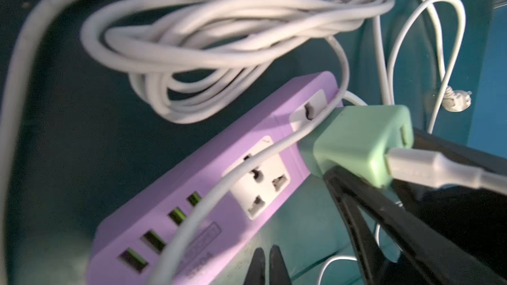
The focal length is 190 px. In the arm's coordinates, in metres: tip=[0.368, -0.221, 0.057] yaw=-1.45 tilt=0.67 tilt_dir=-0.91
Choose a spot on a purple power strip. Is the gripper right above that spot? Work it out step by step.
Purple power strip: pixel (205, 161)
Spot straight below the gripper: (253, 236)
Gap right in the picture ≈ -0.022 m
Gap up in the picture ≈ 0.042 m
Picture right, in the arm's axes = (cos(yaw), sin(yaw)) = (cos(-1.45), sin(-1.45)) = (0.121, -0.993)
Picture up, in the arm's axes = (-sin(yaw), cos(yaw)) = (0.993, 0.121)
Move = gap right * picture right + gap up * picture up = -0.022 * (0.121, -0.993) + 0.042 * (0.993, 0.121) = (0.039, 0.027) m
Target = tip + move = (0.368, -0.221) + (0.039, 0.027) = (0.407, -0.194) m
Distance to move = sqrt(0.039^2 + 0.027^2) = 0.047 m
Lined up (within 0.02 m)? 0.047 >= 0.02, so no
